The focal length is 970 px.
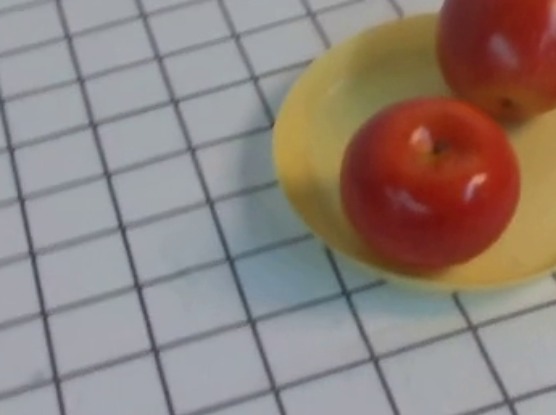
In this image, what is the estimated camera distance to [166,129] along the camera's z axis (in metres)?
0.550

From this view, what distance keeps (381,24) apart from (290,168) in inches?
4.09

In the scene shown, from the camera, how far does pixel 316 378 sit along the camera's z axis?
0.445m

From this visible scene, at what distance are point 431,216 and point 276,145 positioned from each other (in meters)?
0.117

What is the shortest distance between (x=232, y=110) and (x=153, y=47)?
75mm

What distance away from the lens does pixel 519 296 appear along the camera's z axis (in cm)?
45.8

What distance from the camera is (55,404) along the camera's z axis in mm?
453

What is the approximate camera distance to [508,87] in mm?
469

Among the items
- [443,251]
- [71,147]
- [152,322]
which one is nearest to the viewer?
[443,251]

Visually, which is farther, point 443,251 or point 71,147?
point 71,147

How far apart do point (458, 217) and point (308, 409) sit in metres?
0.109

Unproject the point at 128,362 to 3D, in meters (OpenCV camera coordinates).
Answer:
(-0.071, 0.074, 0.462)

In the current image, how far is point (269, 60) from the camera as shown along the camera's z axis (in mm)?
572

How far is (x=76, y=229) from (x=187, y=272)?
2.71 inches

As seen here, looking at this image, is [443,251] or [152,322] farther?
[152,322]

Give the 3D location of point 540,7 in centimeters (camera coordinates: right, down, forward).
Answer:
(12.2, -9.3, 46.1)

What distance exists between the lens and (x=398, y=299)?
465 millimetres

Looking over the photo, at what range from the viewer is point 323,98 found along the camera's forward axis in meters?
0.535

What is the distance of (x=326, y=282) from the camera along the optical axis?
0.476 meters

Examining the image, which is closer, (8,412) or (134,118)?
(8,412)

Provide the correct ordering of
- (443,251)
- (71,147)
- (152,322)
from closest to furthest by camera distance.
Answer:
(443,251)
(152,322)
(71,147)

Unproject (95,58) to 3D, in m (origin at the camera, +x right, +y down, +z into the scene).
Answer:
(-0.109, -0.089, 0.592)

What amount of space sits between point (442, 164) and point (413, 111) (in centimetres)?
3.0
